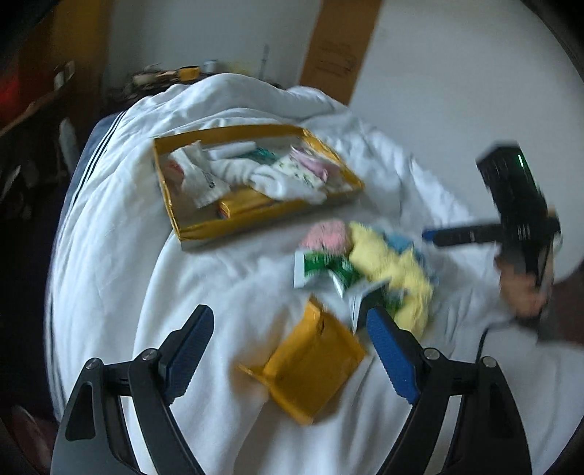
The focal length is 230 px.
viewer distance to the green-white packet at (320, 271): 7.6 inches
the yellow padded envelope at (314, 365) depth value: 5.0 inches
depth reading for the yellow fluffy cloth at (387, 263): 7.8 inches
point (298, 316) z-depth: 6.2 inches
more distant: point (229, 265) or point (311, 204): point (311, 204)
